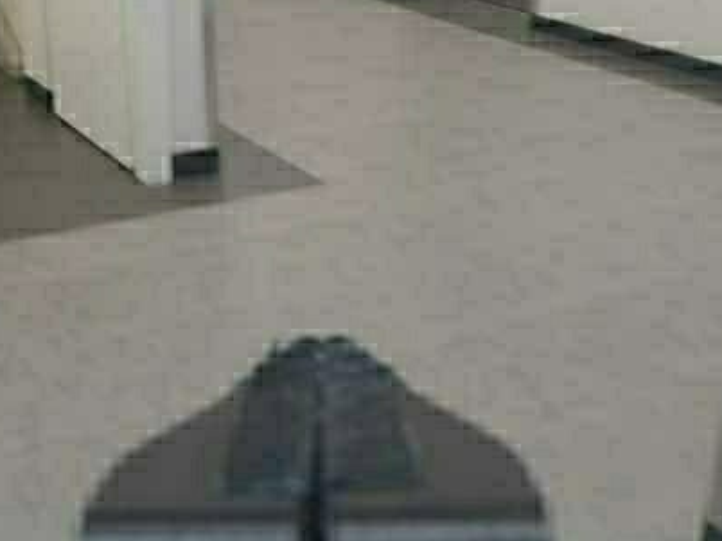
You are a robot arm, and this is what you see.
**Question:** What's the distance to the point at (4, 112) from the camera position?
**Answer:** 451.3 centimetres

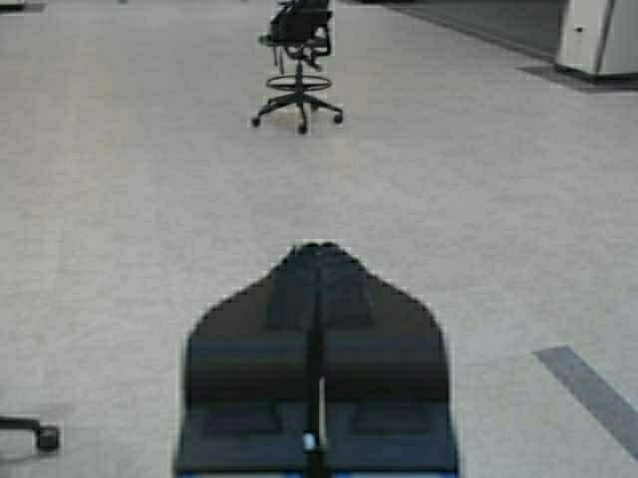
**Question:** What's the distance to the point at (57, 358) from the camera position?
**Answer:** 200.0 centimetres

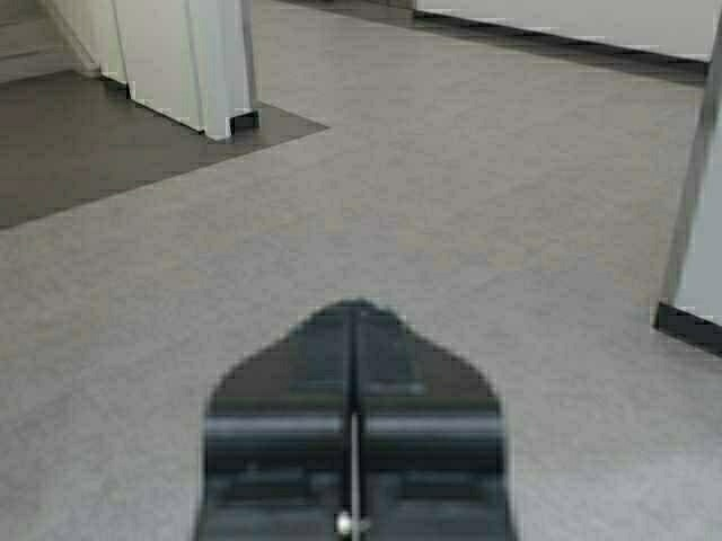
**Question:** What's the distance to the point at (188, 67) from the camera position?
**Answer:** 363.8 centimetres

